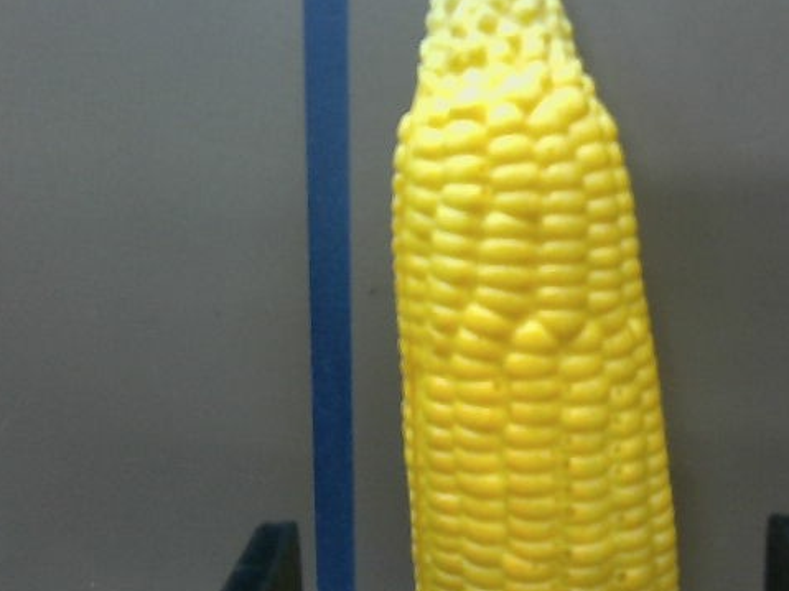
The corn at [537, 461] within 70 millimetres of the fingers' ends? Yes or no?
yes

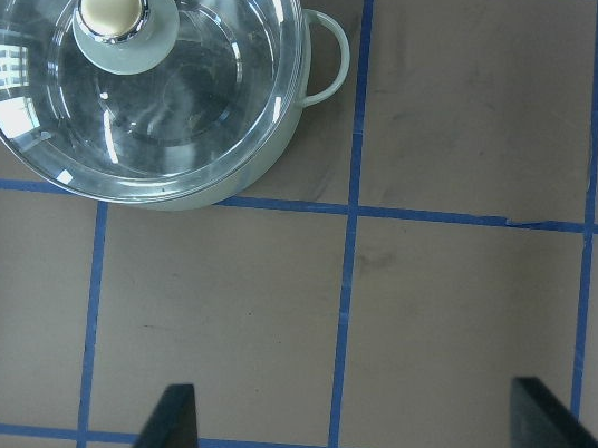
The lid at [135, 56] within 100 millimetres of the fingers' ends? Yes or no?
no

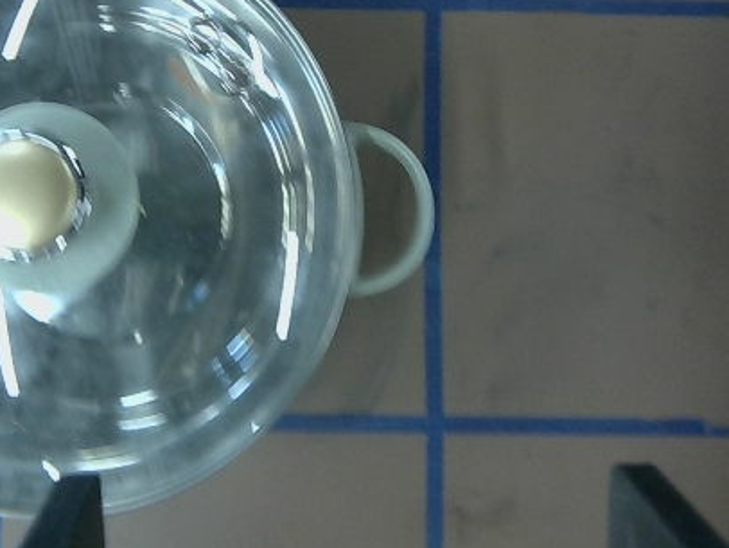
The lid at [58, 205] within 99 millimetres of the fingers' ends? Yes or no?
no

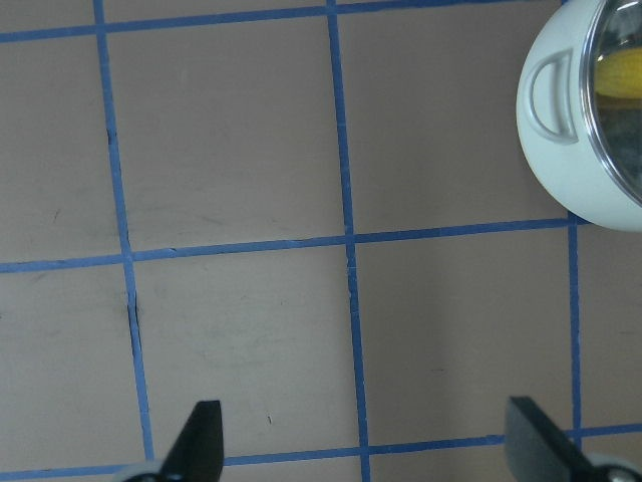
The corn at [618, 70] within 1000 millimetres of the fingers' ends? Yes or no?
yes

